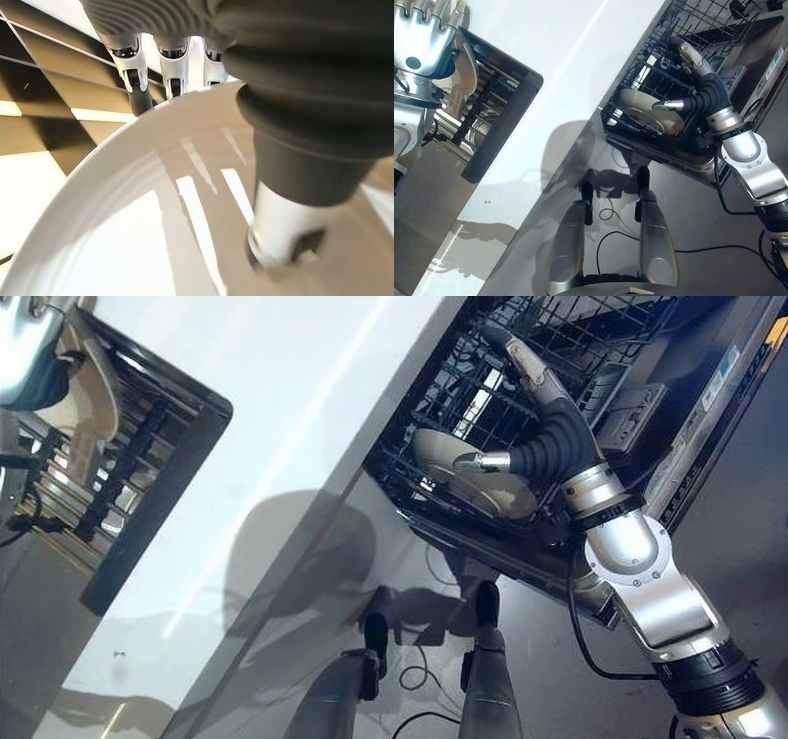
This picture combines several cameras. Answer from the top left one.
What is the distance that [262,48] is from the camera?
0.183 ft

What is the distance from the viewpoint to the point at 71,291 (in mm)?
112

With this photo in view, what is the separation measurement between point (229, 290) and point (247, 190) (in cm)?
5.2

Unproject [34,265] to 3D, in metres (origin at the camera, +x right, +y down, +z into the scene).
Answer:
(-0.080, 0.058, 0.112)

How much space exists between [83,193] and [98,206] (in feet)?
0.04

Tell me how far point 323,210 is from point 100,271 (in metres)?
0.11

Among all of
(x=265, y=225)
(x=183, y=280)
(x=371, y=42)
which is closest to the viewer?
(x=371, y=42)

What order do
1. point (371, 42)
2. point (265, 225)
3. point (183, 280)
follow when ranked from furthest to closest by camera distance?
point (183, 280)
point (265, 225)
point (371, 42)

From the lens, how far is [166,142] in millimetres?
145

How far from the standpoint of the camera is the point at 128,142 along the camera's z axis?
0.454 feet

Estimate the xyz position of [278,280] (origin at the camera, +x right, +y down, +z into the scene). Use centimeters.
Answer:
(4.0, 6.5, 11.7)

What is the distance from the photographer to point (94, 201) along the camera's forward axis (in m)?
0.13

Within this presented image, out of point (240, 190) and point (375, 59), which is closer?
point (375, 59)

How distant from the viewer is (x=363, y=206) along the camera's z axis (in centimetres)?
12.4

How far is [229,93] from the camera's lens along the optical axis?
13.6 centimetres

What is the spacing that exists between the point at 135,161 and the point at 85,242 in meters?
0.05

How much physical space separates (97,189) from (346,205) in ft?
0.44

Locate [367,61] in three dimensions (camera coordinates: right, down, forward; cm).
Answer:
(3.1, -1.6, 4.7)

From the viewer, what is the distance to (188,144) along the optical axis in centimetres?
14.7

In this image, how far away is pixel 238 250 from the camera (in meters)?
0.13

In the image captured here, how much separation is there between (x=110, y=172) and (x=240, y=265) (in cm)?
8.7

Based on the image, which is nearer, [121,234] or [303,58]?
[303,58]

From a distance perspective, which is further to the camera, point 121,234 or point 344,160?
point 121,234
